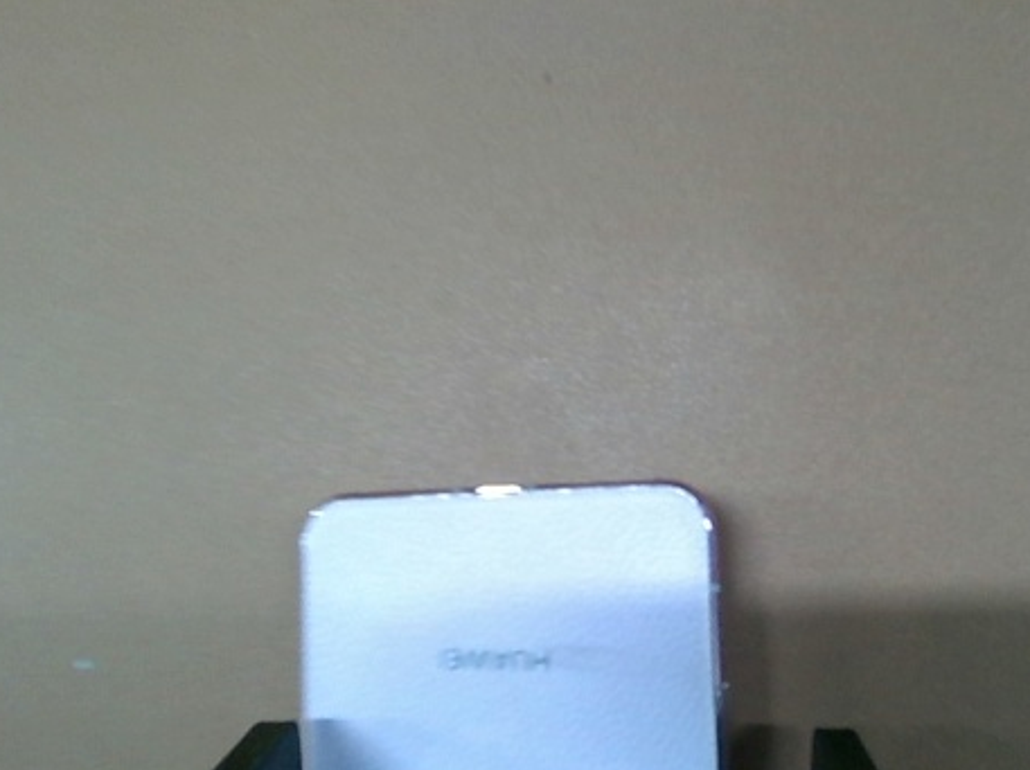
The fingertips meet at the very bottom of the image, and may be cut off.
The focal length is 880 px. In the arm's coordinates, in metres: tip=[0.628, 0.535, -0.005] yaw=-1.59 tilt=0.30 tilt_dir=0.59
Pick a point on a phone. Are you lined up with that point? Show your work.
Phone: at (515, 678)
Spot straight below the gripper: (565, 750)
Offset right in the image ≈ -0.004 m
Offset up in the image ≈ 0.016 m
Image right, in the arm's axes = (cos(yaw), sin(yaw)) = (cos(-1.59), sin(-1.59)) = (-0.019, -1.000)
Image up, in the arm's axes = (-sin(yaw), cos(yaw)) = (1.000, -0.019)
Move = offset right · image right + offset up · image up = -0.004 · (-0.019, -1.000) + 0.016 · (1.000, -0.019) = (0.016, 0.004) m
Target = tip + move = (0.628, 0.535) + (0.016, 0.004) = (0.644, 0.539) m
Length of the move = √(0.016² + 0.004²) = 0.016 m
Lined up (within 0.02 m)? 0.016 < 0.02, so yes
